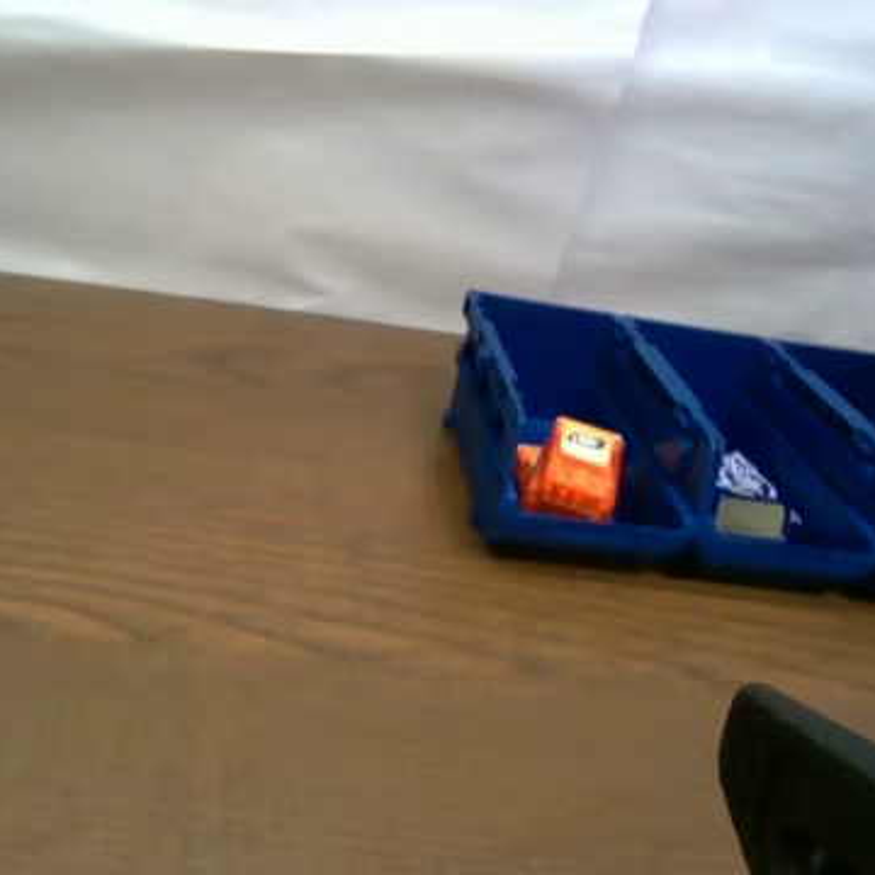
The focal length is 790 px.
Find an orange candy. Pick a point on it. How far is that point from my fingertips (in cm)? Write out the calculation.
Where the fingertips would meet: pixel (327, 731), depth: about 9.6 cm
Orange candy: pixel (572, 487), depth: about 38.5 cm
Forward = object depth - fingertip depth = 38.5 - 9.6 = 28.9 cm
Right of the fingertips: about 12.0 cm
Down from the fingertips: about -1.2 cm
Straight-line distance = sqrt(forward^2 + right^2 + down^2) = sqrt(28.9^2 + 12.0^2 + (-1.2)^2) = 31.3 cm
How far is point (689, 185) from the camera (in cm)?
56.4
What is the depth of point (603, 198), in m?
0.568
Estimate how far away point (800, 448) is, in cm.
44.5
